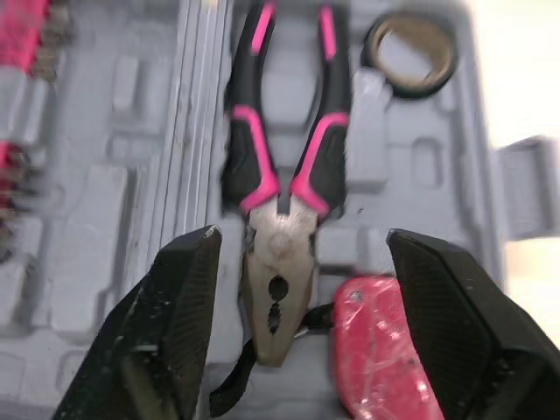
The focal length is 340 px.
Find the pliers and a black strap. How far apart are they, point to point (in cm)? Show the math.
Pliers: at (278, 264), depth ≈ 13.1 cm
Black strap: at (224, 397), depth ≈ 12.2 cm
Offset across the image ≈ 5.0 cm
Depth offset = 13.1 - 12.2 = 0.9 cm
Distance = √(offset across the image² + depth offset²) = √(5.0² + 0.9²) = 5.1 cm
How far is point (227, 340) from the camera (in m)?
0.126
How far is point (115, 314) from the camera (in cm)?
6.3
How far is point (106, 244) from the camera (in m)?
0.125
